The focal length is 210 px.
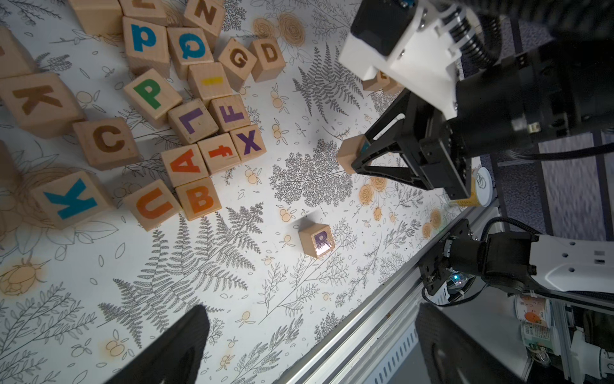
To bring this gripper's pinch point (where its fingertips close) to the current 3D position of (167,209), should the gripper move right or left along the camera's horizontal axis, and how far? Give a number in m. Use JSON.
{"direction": "left", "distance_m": 0.118}

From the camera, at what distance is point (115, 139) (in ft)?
0.54

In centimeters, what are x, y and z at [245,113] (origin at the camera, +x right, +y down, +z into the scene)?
(-6.6, -7.4, 21.9)

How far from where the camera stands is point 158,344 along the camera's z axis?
73mm

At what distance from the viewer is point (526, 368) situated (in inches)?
26.38

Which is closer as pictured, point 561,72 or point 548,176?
point 561,72

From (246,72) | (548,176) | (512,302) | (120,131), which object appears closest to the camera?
(120,131)

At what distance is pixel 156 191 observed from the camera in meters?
0.18

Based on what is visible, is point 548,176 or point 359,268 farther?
point 548,176

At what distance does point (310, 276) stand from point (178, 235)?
0.16 m

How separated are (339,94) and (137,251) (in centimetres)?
30.5

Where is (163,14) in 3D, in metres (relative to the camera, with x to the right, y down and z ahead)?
(-0.126, -0.141, 0.185)

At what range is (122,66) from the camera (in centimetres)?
19.1

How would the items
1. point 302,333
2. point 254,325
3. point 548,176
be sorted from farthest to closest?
point 548,176 → point 302,333 → point 254,325

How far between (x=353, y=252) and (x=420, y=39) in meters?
0.26

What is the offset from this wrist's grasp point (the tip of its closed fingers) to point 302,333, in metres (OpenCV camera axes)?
(-0.009, 0.119, 0.178)

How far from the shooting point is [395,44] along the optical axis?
0.13m

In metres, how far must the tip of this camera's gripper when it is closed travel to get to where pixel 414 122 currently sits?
0.15

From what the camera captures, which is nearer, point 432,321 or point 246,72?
point 432,321

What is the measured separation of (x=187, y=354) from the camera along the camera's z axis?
3.35 inches

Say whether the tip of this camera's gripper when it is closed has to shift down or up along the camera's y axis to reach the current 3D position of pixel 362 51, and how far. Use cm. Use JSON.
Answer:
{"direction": "up", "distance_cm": 13.5}

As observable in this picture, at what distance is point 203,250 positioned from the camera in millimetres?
218

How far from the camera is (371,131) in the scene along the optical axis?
0.805 ft

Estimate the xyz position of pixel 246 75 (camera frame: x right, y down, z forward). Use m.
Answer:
(-0.065, -0.112, 0.222)

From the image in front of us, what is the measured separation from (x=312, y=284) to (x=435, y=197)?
0.33 m

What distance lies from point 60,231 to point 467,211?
2.252 ft
